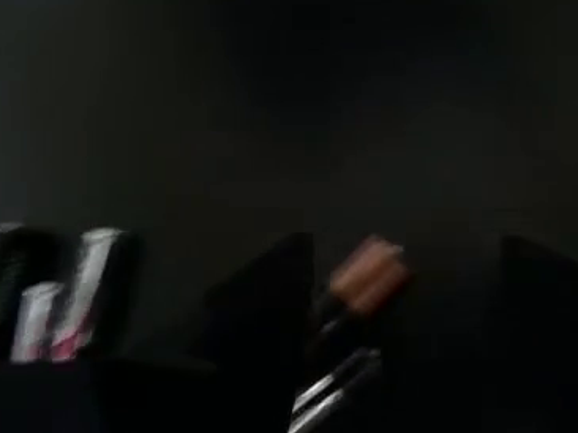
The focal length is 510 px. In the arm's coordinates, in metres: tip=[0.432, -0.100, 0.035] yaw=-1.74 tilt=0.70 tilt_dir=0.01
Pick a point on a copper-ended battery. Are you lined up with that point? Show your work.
Copper-ended battery: pixel (364, 271)
Where the gripper would land if it went straight down: (413, 273)
Offset right in the picture ≈ -0.012 m
Offset up in the picture ≈ 0.000 m
Picture right, in the arm's axes = (cos(yaw), sin(yaw)) = (cos(-1.74), sin(-1.74)) = (-0.168, -0.986)
Picture up, in the arm's axes = (-sin(yaw), cos(yaw)) = (0.986, -0.168)
Move = offset right * picture right + offset up * picture up = -0.012 * (-0.168, -0.986) + 0.000 * (0.986, -0.168) = (0.002, 0.012) m
Target = tip + move = (0.432, -0.100) + (0.002, 0.012) = (0.434, -0.088) m
Length of the move = sqrt(0.002^2 + 0.012^2) = 0.012 m
Lined up (within 0.02 m)? 0.012 < 0.02, so yes
